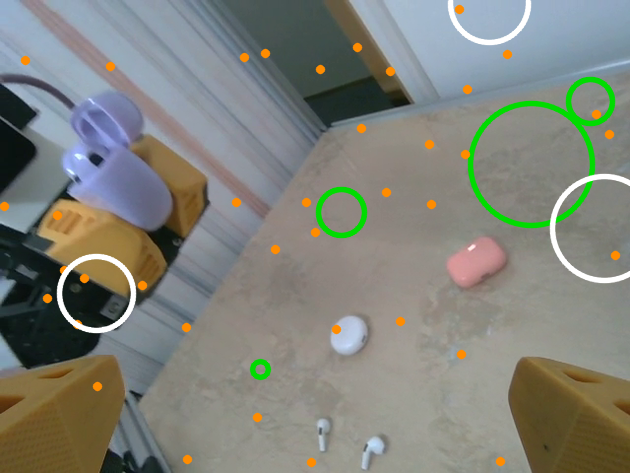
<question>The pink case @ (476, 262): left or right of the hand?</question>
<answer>Pretty sure it's right.</answer>
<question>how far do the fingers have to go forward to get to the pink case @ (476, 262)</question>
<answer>Roughly 0.289 m.</answer>
